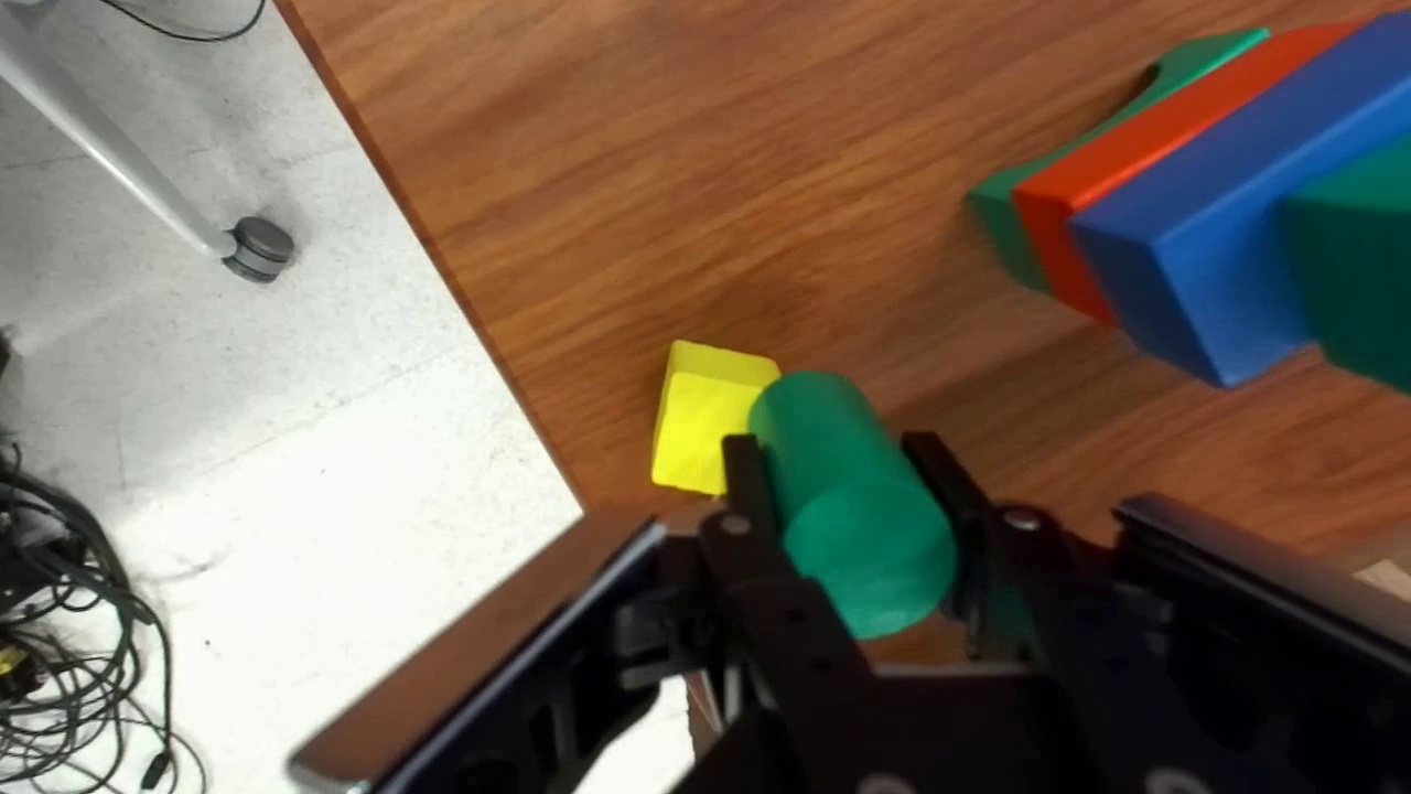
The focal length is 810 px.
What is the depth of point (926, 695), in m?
0.09
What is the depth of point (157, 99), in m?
0.88
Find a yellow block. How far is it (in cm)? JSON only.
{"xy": [718, 378], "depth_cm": 18.2}
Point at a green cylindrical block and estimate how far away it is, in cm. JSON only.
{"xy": [869, 542], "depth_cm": 13.3}
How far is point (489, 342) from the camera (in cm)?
20.8
